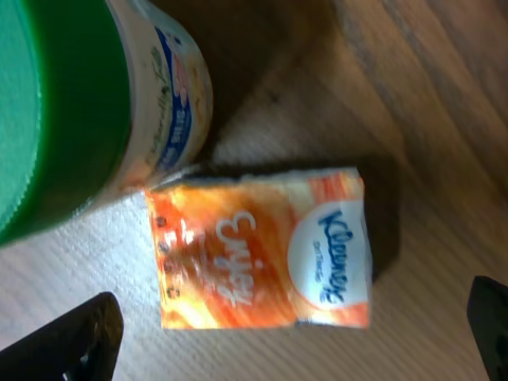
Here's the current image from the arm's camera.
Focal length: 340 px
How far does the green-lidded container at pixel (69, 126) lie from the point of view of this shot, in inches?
2.2in, roughly.
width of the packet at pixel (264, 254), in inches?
2.7in
